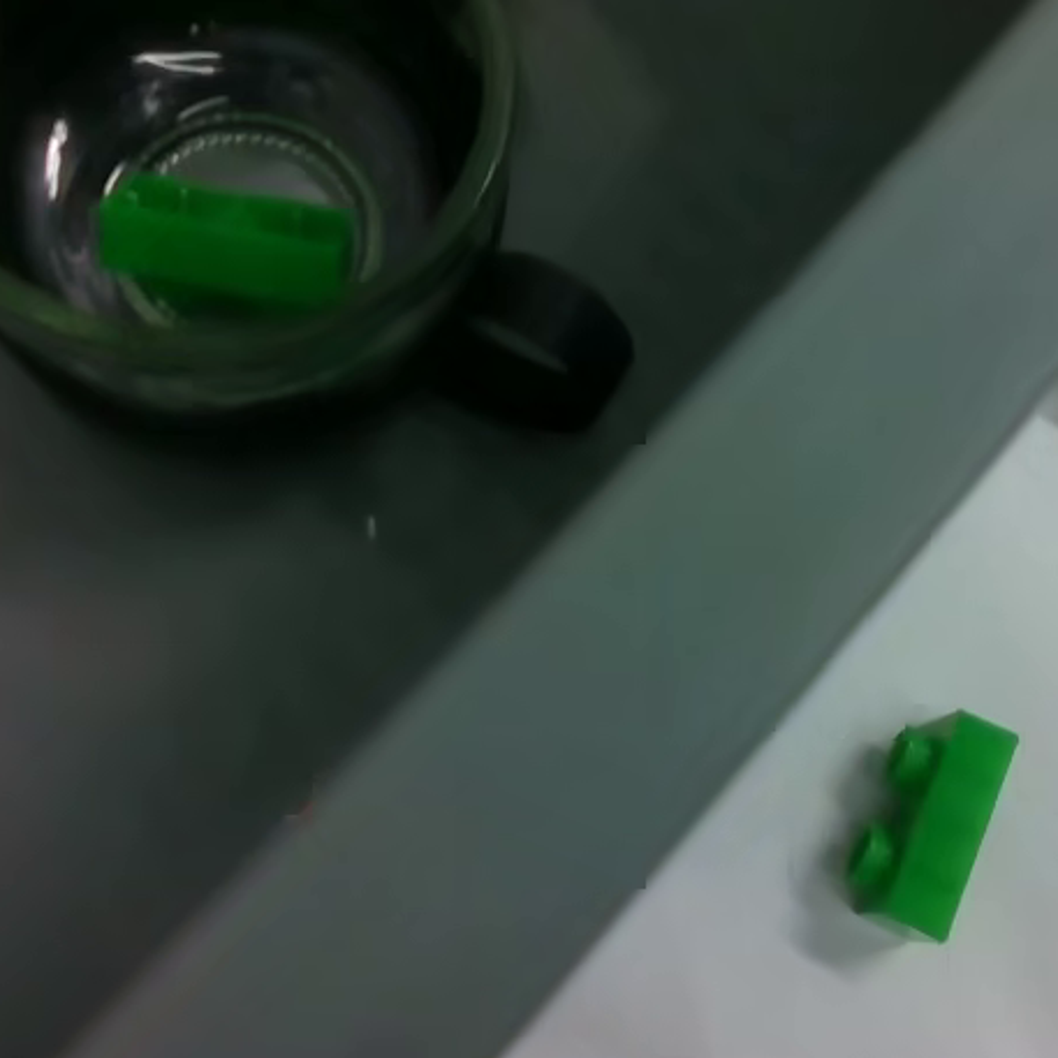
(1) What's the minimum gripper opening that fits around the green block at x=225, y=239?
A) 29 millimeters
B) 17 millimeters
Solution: B
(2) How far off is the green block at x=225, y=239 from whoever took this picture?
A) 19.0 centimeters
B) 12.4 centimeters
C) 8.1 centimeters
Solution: A
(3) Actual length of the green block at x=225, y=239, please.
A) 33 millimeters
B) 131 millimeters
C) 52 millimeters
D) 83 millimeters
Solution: A
